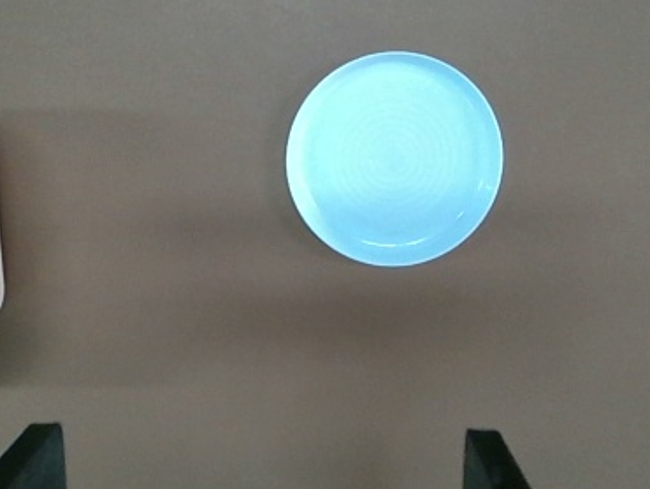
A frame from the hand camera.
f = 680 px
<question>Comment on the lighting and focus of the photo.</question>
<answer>The image is a bit soft and dim, with diffuse shadows across the brown surface and a bright glare on the shiny object.</answer>
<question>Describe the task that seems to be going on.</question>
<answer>The open gripper may be about to pick up a dish, though the photo alone doesn't make the task certain.</answer>
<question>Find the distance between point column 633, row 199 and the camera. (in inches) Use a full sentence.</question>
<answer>In camera coordinates, point column 633, row 199 has a depth of 23.8 inches.</answer>
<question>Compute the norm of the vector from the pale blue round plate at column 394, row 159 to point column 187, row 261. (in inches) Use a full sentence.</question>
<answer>Between the pale blue round plate at column 394, row 159 and point column 187, row 261, the distance is 8.2 inches.</answer>
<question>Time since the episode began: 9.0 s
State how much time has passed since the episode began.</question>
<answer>9.0 seconds have passed since the episode began.</answer>
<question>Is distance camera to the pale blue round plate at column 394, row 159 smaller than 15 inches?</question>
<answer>no</answer>
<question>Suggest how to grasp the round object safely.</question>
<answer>Grip it gently by the rim.</answer>
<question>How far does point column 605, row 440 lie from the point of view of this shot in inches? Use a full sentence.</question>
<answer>From the lens, point column 605, row 440 is about 26.1 inches away.</answer>
